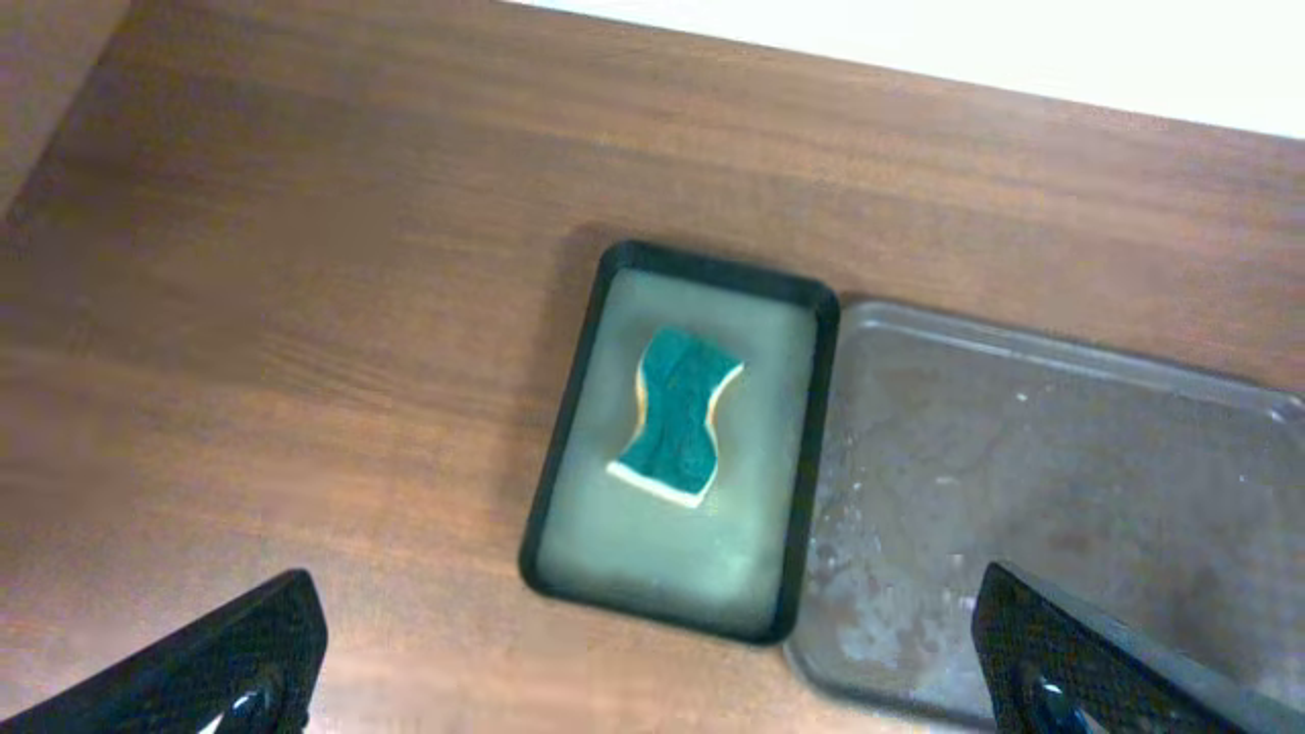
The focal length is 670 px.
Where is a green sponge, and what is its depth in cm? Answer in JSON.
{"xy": [667, 461], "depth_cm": 46.7}
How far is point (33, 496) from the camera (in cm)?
46.8
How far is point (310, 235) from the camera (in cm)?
55.1
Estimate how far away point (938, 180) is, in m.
0.604
